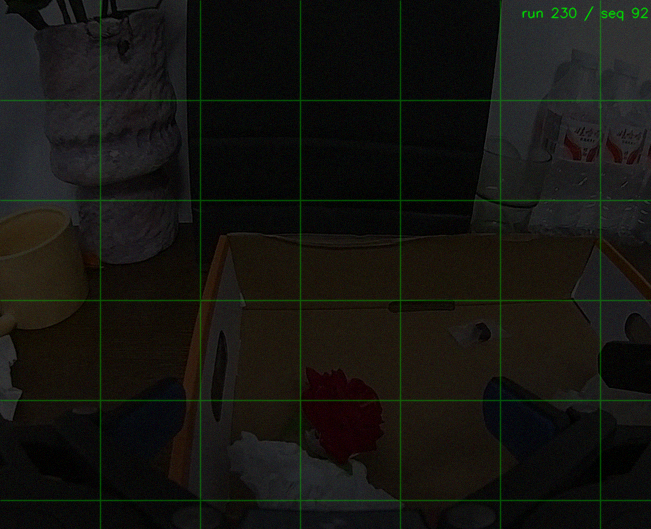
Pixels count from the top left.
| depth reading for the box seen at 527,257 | 38.1 cm |
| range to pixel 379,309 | 39.6 cm |
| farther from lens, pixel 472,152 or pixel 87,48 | pixel 472,152 |
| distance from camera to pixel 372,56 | 35.0 cm |
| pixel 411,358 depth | 34.9 cm |
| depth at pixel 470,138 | 37.7 cm |
